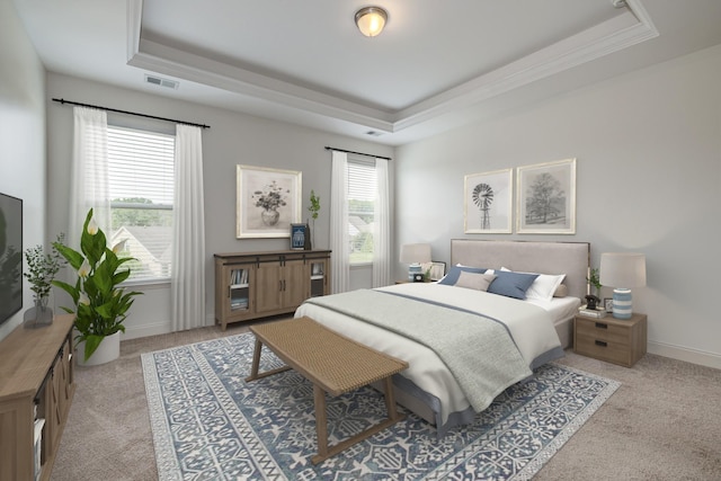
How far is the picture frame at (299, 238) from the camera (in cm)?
484.8
